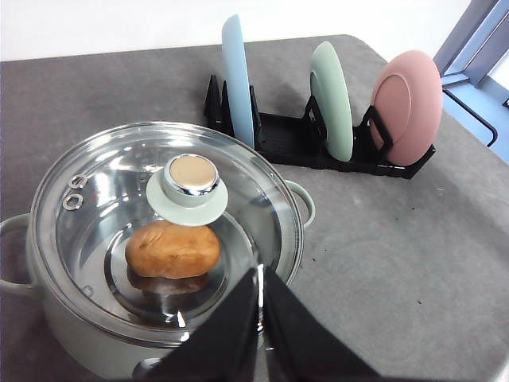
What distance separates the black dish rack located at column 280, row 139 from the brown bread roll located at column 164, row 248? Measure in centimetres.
Approx. 37.0 centimeters
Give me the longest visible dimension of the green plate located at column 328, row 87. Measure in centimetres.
Approx. 18.8 centimeters
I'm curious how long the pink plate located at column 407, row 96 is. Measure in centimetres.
Approx. 17.9 centimeters
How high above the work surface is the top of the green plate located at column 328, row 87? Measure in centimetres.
Approx. 19.2 centimeters
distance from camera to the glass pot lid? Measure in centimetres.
Approx. 35.2 centimeters
